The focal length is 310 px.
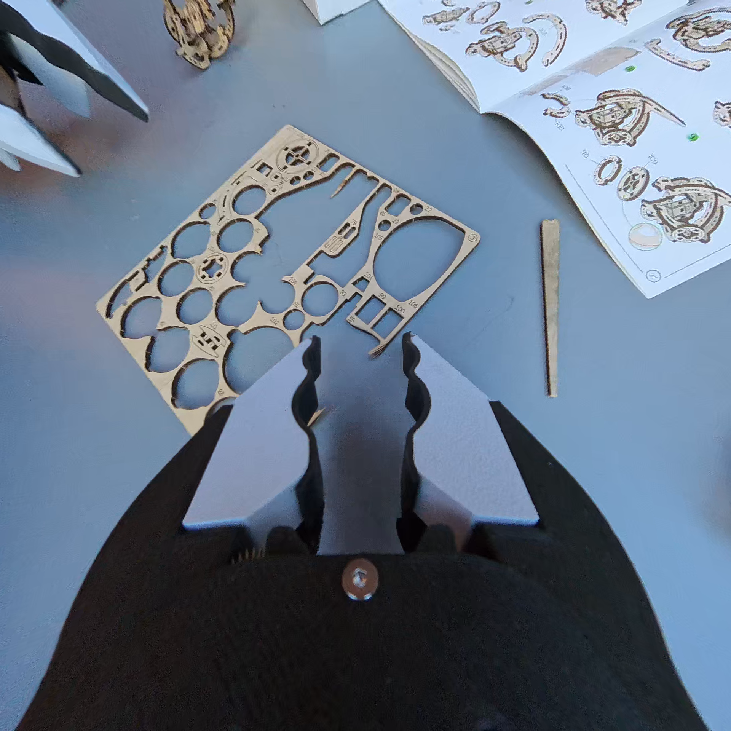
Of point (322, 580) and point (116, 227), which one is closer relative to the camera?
point (322, 580)

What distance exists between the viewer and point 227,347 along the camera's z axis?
0.576 feet

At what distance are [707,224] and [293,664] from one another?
0.234 meters

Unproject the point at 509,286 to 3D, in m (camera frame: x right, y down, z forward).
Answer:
(0.076, -0.042, 0.161)

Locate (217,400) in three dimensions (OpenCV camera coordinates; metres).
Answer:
(-0.081, 0.019, 0.167)

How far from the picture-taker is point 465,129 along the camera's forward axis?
0.635 feet

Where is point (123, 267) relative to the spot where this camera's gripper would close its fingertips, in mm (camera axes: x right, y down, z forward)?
(-164, -54, 57)

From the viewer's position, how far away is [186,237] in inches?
8.19

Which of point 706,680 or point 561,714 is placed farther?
point 706,680

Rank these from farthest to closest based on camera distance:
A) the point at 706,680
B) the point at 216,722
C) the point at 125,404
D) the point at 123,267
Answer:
the point at 123,267 → the point at 125,404 → the point at 706,680 → the point at 216,722

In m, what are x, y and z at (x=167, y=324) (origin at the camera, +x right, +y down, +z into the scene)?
(-0.121, -0.025, 0.187)

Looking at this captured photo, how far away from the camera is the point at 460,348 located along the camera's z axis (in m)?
0.157

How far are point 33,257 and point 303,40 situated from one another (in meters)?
0.266

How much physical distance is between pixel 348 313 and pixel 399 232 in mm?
59

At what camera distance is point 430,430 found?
0.084m

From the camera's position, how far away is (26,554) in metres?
0.164

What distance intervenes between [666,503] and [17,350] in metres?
0.370

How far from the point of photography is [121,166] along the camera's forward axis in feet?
0.785

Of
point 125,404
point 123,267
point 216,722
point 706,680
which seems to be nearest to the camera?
point 216,722

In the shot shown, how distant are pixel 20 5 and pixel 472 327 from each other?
0.931ft

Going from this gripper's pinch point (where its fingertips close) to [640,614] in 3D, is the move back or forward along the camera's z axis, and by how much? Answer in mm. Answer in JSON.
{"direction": "back", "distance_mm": 104}

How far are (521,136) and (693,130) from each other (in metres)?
0.081

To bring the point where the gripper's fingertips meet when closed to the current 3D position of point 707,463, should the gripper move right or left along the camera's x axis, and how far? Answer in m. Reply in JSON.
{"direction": "right", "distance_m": 0.142}

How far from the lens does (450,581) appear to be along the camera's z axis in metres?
0.050

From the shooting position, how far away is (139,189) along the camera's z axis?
0.229m

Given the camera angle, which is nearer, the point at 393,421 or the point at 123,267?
the point at 393,421

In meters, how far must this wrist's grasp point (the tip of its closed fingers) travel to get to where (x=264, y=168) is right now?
0.154
